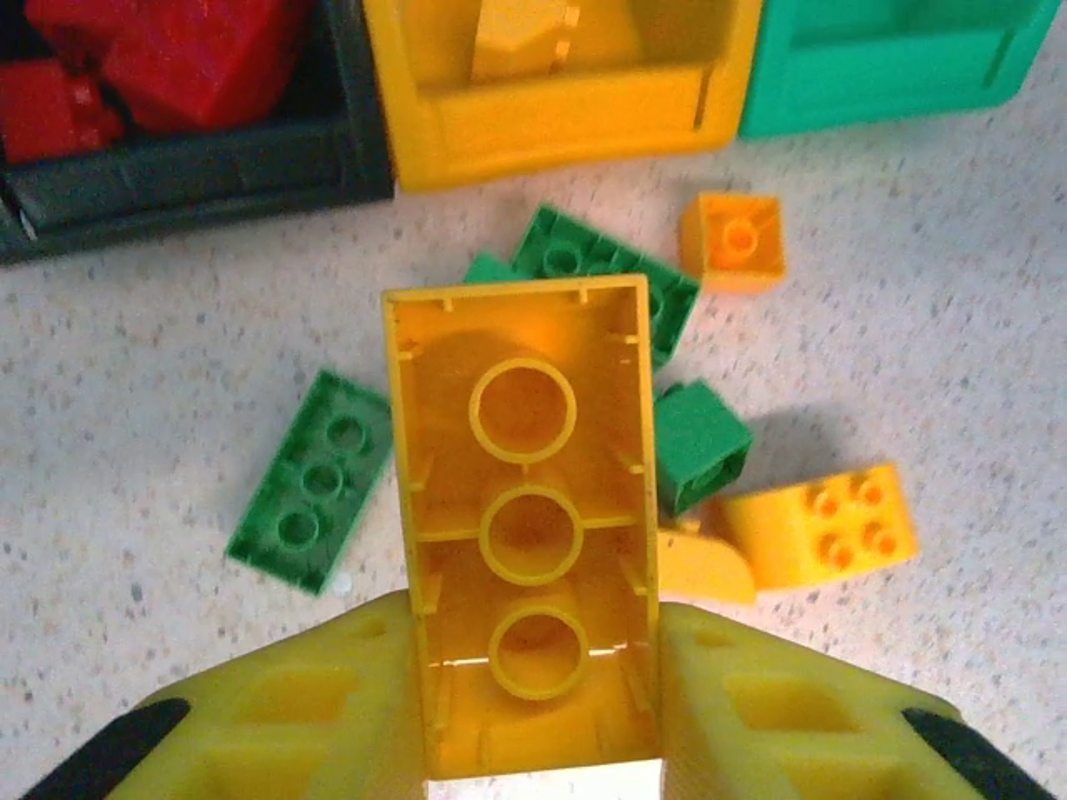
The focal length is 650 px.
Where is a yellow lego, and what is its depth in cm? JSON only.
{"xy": [520, 382], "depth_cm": 8.1}
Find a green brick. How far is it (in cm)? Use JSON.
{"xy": [312, 492], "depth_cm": 20.1}
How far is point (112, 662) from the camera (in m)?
0.202
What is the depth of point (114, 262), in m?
0.220
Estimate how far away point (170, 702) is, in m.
0.063
